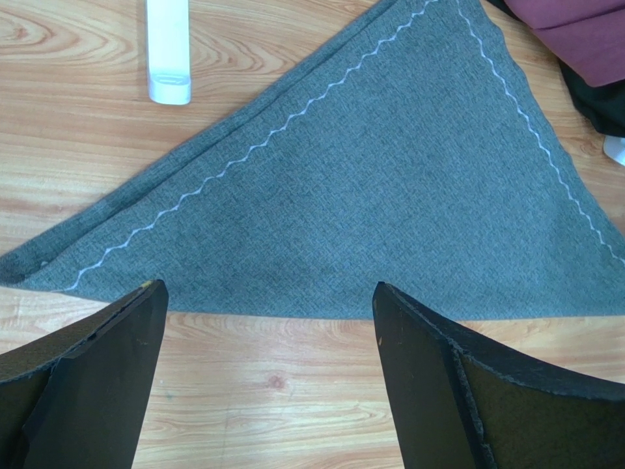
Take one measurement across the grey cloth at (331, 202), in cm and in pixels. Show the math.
True span: about 24.1 cm
Opposite edges: (331, 40), (331, 318)
Span in pixels = 318 - 40 = 278 px
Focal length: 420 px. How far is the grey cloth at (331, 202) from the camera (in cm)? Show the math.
Distance = focal length * true span / span in pixels = 420 * 24.1 / 278 = 36.4 cm
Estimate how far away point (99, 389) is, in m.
0.09
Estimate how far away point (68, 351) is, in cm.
8.4
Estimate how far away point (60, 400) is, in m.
0.07
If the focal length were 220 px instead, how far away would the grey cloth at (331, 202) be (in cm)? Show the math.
Distance = focal length * true span / span in pixels = 220 * 24.1 / 278 = 19.1 cm
